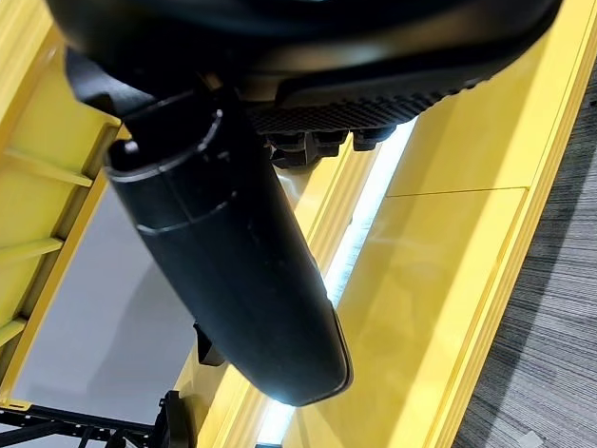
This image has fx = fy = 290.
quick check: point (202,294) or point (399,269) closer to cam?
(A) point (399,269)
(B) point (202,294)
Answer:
B
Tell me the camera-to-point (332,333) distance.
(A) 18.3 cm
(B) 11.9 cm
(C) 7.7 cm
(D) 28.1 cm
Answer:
C
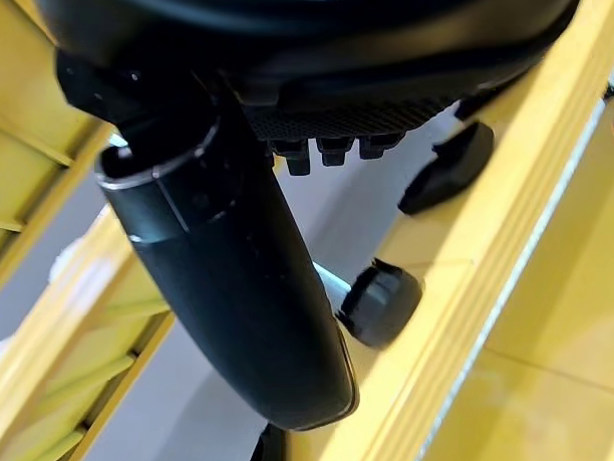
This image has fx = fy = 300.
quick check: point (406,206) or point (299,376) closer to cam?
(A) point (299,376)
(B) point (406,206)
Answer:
A
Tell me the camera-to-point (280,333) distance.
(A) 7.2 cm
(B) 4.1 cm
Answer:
A
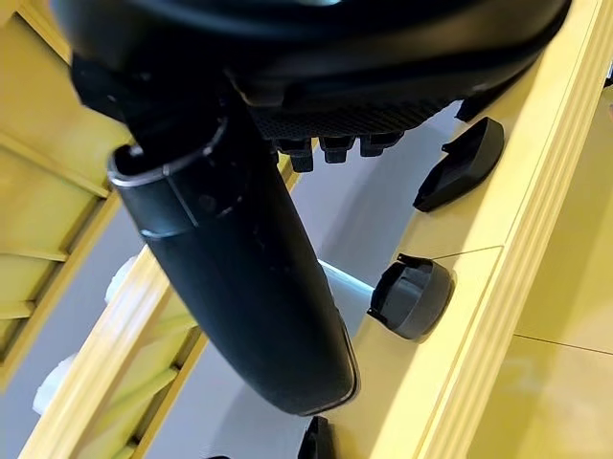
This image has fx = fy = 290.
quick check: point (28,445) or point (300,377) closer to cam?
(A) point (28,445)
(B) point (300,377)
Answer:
B
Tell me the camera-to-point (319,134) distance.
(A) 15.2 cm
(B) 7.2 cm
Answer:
B
